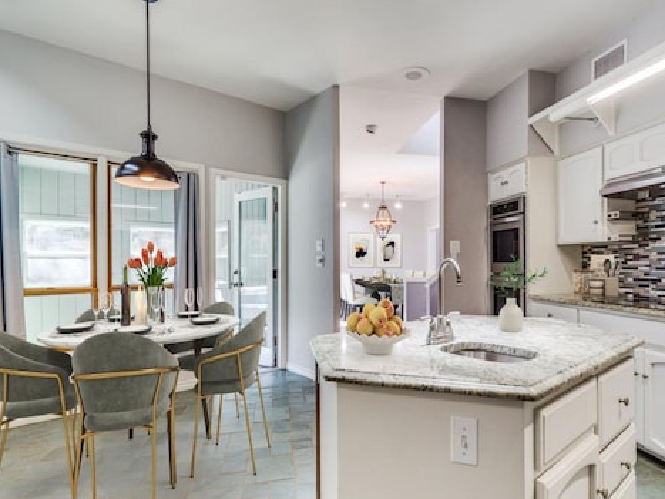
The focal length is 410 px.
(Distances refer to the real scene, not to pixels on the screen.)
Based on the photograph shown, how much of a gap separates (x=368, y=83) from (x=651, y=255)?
2.73 m

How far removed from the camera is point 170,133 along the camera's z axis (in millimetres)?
3961

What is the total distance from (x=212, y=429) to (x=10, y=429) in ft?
4.75

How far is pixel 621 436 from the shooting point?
136 cm

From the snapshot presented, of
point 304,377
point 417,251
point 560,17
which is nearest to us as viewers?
point 560,17

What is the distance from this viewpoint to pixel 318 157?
412cm

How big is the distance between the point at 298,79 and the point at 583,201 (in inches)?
105

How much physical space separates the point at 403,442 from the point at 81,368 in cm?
152

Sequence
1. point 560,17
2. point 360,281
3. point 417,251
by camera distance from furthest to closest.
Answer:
point 417,251, point 360,281, point 560,17

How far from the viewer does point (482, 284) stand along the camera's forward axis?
394 centimetres

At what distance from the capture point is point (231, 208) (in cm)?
512

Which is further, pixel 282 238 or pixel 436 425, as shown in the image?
pixel 282 238

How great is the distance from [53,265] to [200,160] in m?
1.51

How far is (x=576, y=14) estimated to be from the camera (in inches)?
104

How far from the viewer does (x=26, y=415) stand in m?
2.18

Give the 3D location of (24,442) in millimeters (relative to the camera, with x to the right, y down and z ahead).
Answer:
(-2034, 1294, 2899)

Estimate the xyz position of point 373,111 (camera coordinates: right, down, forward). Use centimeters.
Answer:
(47, -150, 453)

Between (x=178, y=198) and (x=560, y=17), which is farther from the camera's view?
(x=178, y=198)

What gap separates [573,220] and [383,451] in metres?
2.83

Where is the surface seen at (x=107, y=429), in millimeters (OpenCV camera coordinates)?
(-1013, 824, 1944)

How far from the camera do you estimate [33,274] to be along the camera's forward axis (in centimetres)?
343

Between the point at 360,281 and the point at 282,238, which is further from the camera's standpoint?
the point at 360,281

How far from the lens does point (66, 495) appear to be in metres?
2.23
